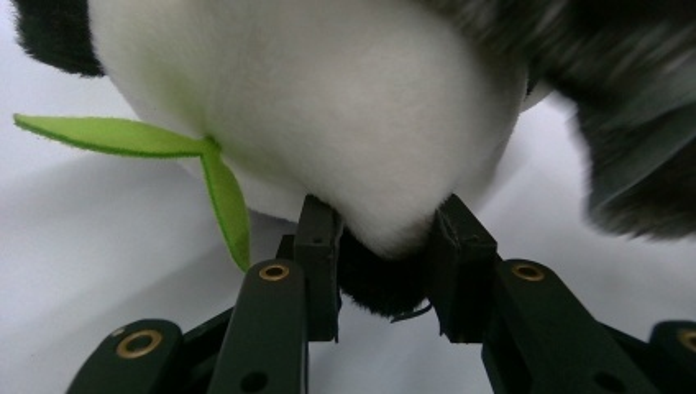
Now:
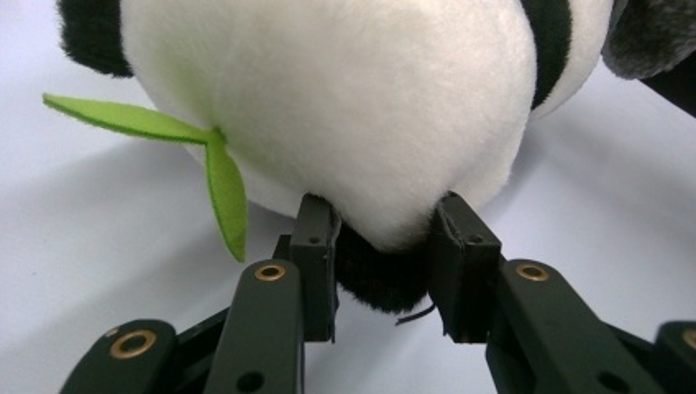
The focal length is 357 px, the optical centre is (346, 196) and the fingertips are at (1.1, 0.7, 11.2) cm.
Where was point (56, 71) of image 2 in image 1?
[12, 69]
